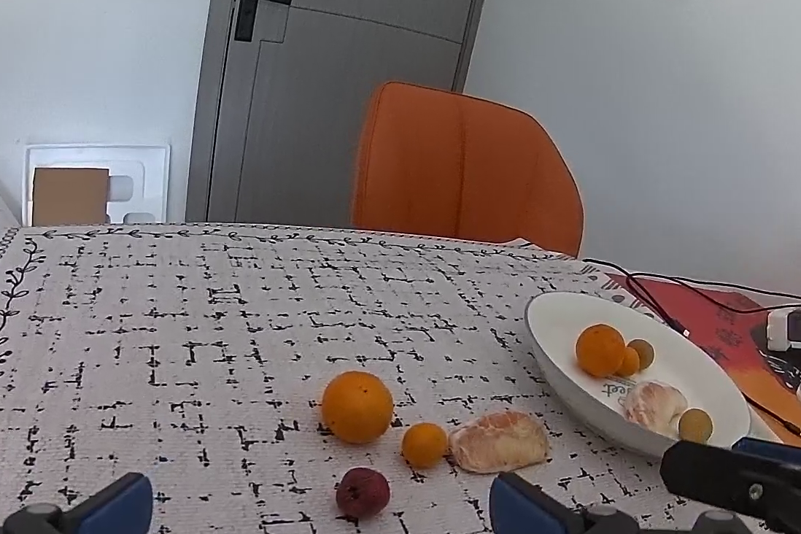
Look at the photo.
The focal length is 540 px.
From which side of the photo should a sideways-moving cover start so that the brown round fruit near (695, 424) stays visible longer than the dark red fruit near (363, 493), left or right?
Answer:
left
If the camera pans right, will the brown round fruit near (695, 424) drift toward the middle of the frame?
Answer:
yes
